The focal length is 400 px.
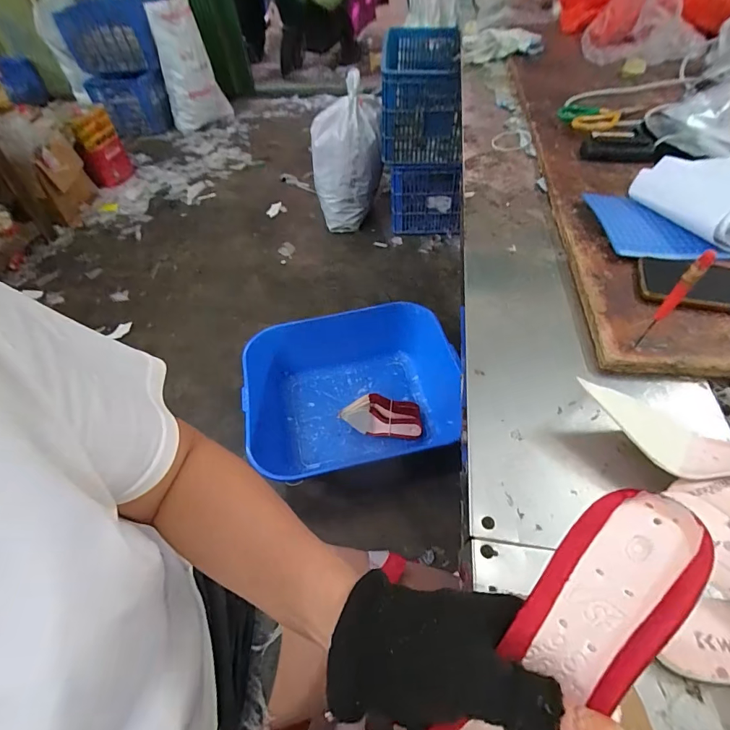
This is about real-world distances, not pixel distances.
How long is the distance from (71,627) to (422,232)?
1829 mm

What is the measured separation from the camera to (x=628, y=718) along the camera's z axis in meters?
0.249

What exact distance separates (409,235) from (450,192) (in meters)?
0.259

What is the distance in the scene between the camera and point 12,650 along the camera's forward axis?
0.507ft

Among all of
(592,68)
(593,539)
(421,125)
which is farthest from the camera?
(421,125)

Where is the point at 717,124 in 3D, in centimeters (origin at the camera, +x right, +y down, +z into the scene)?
(55.0, -37.5, 62.9)

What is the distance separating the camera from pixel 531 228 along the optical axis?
592mm

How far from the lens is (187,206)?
2111 mm

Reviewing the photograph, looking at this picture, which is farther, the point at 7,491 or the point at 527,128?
the point at 527,128

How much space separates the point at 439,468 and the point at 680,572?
0.830 meters

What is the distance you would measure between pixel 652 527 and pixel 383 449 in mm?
999

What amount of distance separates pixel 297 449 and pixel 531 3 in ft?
5.104

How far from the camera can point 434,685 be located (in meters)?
0.171

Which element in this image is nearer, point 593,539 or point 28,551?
point 28,551

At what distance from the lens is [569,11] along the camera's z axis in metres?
1.132

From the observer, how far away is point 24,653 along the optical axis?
15.7cm

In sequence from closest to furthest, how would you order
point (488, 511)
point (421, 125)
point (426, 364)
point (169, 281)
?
point (488, 511), point (426, 364), point (421, 125), point (169, 281)

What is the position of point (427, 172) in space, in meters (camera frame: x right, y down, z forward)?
(0.246, -0.758, 1.588)

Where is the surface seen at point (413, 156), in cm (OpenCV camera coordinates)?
(18.7, -80.0, 154.9)

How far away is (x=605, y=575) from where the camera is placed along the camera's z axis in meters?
0.180

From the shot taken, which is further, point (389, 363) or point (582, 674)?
point (389, 363)

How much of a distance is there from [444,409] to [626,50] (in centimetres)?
97.7

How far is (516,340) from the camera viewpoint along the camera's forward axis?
0.487 metres
